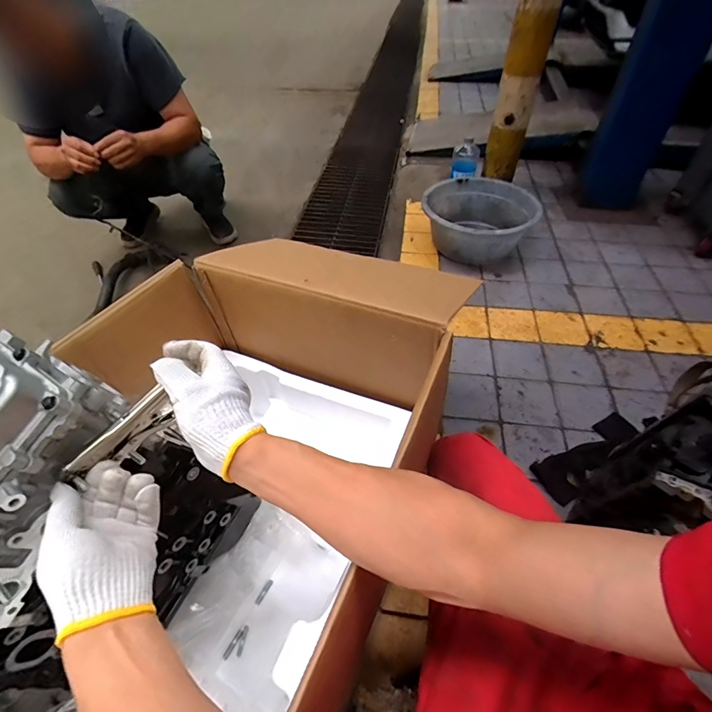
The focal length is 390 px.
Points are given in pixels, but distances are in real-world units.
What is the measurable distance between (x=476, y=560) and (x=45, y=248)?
6.822ft

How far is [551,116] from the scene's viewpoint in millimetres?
2325

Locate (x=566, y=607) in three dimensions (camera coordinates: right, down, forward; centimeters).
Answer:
(14.3, 17.1, 26.6)

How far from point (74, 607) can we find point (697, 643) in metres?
0.44

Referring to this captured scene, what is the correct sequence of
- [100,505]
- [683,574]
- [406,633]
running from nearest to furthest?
[683,574] → [100,505] → [406,633]

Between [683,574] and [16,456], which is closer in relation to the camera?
[683,574]

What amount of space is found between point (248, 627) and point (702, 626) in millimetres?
701

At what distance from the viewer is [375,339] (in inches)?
28.30

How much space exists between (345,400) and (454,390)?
42.7cm

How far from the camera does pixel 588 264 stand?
1.48 meters

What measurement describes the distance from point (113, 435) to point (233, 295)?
464 millimetres

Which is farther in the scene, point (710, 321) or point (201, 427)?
point (710, 321)

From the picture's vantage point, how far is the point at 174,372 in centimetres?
38.9

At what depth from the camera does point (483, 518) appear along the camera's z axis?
1.120ft

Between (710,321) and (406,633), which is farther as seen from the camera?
(710,321)

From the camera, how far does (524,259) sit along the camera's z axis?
1.52 meters

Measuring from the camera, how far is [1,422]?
34.7cm

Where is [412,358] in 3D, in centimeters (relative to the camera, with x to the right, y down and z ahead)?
(10.2, 0.4, 70.6)

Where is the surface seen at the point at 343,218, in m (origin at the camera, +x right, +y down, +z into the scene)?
(-0.061, -0.654, 1.869)

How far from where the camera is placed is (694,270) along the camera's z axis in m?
1.44

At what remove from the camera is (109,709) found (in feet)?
0.93

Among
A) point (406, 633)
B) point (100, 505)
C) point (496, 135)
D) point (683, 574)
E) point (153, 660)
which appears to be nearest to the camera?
point (683, 574)

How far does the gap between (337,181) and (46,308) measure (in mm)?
1423
